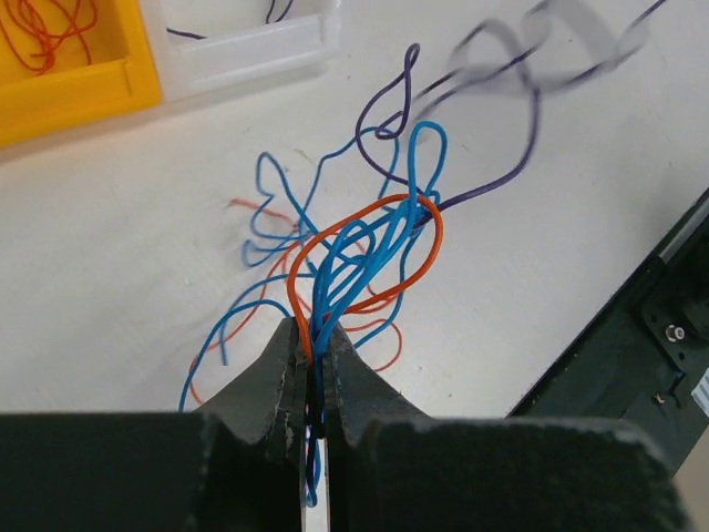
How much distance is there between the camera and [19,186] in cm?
25.9

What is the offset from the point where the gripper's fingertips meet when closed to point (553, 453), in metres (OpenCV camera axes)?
(0.025, -0.007, -0.116)

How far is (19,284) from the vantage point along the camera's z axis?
0.828ft

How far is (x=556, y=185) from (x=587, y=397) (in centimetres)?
16.5

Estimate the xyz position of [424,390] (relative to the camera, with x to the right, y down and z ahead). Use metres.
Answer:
(0.047, 0.084, 0.329)

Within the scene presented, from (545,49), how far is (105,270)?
37.8 centimetres

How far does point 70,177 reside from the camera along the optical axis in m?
0.269

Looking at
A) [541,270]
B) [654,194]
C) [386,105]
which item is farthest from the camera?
[654,194]

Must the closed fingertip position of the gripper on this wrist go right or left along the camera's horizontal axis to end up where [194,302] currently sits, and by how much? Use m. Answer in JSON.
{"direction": "left", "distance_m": 0.085}

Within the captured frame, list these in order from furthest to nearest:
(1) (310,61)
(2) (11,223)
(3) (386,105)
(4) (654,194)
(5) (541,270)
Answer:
(4) (654,194) > (5) (541,270) > (3) (386,105) > (1) (310,61) > (2) (11,223)

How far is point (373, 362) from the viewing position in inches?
12.54

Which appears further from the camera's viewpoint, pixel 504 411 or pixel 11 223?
pixel 504 411

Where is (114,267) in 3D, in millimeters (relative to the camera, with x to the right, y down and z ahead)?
(-140, 1, 271)

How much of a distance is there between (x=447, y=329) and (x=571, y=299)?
0.112 meters

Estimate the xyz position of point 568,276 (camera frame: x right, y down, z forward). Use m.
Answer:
(0.166, 0.008, 0.384)

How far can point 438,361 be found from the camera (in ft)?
1.100

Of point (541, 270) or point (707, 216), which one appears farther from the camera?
point (707, 216)

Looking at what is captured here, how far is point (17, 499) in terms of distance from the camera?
1.14 inches

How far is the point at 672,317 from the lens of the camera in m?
0.409

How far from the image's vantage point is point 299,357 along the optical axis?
0.107 meters

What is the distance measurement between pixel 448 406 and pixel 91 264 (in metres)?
0.246

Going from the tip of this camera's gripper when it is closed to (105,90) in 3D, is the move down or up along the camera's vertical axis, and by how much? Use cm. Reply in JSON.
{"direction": "up", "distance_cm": 11.4}

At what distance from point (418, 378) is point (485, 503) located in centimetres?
30.6

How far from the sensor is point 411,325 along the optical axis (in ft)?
1.088

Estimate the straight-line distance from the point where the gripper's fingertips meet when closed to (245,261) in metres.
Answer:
0.162

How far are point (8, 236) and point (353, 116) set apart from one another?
228mm

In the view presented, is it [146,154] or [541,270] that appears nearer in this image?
[146,154]
